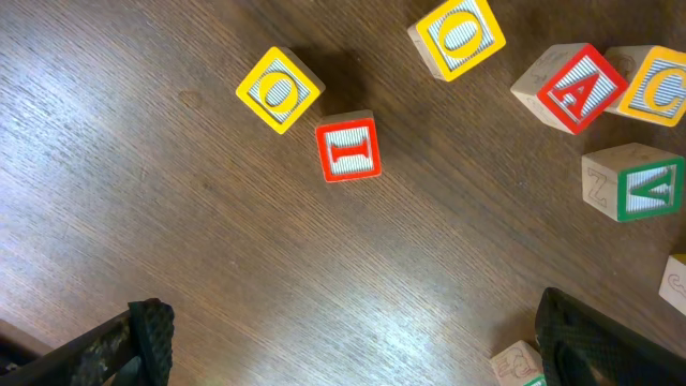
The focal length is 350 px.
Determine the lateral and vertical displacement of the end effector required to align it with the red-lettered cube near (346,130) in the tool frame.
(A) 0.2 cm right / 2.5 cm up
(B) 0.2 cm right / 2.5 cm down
(A) 0.2 cm right / 2.5 cm up
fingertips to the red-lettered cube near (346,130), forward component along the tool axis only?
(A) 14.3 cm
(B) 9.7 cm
(B) 9.7 cm
